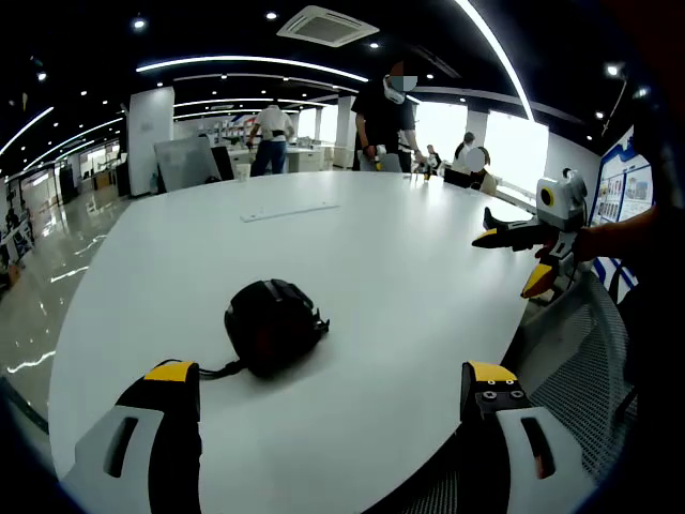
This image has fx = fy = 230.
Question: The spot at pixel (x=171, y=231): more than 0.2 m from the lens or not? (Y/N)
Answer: Y

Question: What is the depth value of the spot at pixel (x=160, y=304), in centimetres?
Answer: 26.1 cm from the camera.

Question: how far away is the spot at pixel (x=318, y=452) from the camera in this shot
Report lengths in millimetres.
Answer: Looks like 143 mm.

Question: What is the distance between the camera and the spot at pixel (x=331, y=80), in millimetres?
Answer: That's 4061 mm.

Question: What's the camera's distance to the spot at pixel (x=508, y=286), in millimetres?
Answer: 383 mm or so.

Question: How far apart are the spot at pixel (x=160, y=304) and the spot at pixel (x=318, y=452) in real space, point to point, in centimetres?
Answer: It comes to 29.7 cm.

